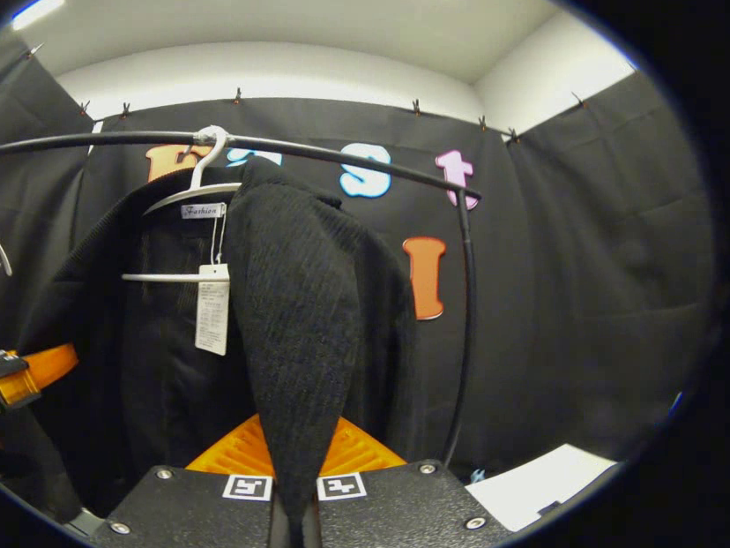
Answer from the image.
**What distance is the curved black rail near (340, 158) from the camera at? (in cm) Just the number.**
35.6

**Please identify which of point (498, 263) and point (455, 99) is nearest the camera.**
point (498, 263)

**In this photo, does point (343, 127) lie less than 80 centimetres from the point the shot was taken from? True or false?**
false

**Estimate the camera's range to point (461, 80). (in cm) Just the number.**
233.5

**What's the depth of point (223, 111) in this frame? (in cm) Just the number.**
90.6

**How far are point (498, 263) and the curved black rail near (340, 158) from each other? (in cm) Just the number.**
95.5

